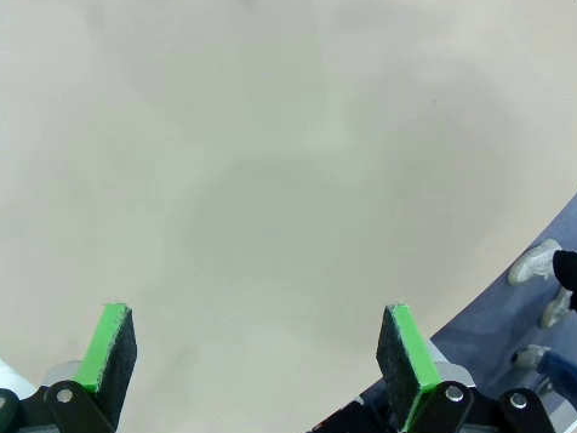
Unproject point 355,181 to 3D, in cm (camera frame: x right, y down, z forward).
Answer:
(4.8, -2.5, 30.7)

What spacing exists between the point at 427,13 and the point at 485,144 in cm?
11.5

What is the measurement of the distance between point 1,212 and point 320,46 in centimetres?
24.0

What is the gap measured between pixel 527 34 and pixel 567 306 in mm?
1808

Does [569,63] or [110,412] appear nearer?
[110,412]

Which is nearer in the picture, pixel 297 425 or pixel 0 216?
pixel 0 216

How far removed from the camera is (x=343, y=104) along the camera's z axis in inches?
11.26

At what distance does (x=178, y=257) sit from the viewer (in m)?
0.293

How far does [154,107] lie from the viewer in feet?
0.837

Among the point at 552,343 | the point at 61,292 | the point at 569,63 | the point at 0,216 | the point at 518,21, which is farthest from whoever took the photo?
the point at 552,343

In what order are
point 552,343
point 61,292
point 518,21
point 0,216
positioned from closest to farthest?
point 0,216, point 61,292, point 518,21, point 552,343

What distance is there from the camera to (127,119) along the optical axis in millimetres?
253

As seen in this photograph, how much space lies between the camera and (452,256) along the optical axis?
35.4 centimetres

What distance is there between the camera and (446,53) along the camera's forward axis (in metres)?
0.293

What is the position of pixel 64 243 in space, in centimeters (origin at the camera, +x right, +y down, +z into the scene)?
(-15.0, 1.9, 26.8)

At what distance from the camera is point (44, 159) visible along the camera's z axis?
247 mm

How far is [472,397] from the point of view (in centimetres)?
8.9

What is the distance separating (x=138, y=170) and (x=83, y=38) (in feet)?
0.300

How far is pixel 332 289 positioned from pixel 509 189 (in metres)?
0.178

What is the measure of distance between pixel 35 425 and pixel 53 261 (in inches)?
8.61

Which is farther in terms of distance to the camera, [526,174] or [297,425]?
[297,425]

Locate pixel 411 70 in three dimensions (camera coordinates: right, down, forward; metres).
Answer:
(0.088, -0.102, 0.290)

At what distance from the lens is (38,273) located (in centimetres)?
27.0
